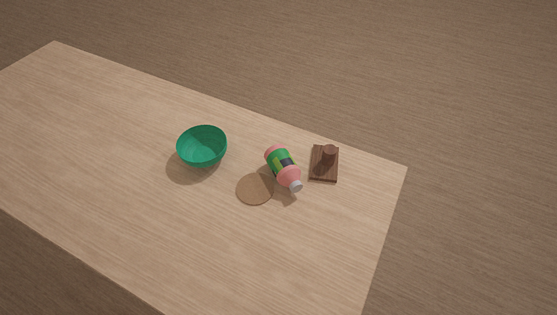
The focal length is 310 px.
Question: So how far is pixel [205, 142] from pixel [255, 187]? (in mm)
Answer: roughly 200mm

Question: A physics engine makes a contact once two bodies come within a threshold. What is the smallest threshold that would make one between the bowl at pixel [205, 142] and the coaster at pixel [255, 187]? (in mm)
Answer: roughly 70mm

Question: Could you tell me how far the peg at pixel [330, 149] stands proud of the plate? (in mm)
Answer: roughly 49mm

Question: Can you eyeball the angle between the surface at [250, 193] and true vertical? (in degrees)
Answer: roughly 90 deg

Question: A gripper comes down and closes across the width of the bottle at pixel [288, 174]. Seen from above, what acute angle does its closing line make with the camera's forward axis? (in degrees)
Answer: roughly 64 deg

